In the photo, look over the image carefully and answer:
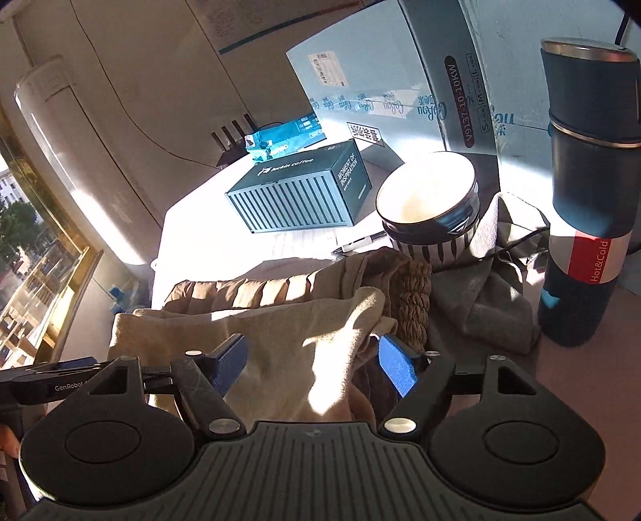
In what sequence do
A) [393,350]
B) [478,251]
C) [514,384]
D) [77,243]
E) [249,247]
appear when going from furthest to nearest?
[77,243] > [249,247] > [478,251] > [393,350] > [514,384]

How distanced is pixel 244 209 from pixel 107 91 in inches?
70.55

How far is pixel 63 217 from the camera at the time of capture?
4.877 feet

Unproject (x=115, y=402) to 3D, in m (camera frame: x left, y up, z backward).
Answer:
(0.048, -0.032, -0.056)

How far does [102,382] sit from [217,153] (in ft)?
6.749

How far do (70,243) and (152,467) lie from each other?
2.333 metres

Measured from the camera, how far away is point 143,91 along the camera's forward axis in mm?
1450

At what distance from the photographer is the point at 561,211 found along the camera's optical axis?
134 millimetres

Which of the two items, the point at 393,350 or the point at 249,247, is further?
the point at 249,247

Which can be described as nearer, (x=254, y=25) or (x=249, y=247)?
(x=249, y=247)

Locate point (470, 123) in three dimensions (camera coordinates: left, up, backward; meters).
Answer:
(-0.192, 0.179, -0.302)

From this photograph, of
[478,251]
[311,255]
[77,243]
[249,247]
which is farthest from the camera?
[77,243]

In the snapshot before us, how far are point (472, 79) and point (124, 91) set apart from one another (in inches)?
79.39

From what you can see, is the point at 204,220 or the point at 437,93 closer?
the point at 437,93

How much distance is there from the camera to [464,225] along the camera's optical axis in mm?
254

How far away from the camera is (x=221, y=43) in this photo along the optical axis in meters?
1.499

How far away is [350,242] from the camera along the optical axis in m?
0.414

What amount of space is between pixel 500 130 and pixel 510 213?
0.085 meters

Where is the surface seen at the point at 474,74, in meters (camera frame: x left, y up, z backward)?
(-0.196, 0.238, -0.272)

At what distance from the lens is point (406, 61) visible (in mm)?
259

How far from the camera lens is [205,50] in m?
1.486

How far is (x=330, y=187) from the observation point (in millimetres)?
415

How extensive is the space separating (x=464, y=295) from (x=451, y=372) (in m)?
0.190
